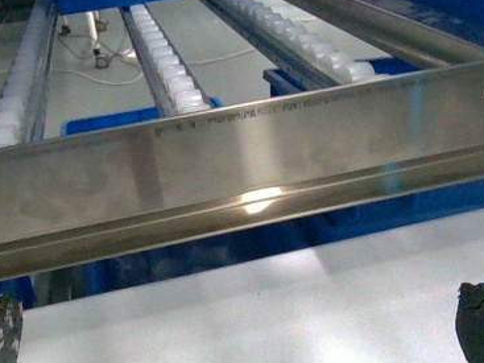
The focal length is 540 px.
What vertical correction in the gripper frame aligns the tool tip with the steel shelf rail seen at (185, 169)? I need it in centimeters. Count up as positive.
-9.9
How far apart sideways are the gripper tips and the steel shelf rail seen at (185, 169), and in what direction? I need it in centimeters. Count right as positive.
-1.5
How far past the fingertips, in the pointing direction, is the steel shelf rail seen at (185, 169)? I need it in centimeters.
23.3
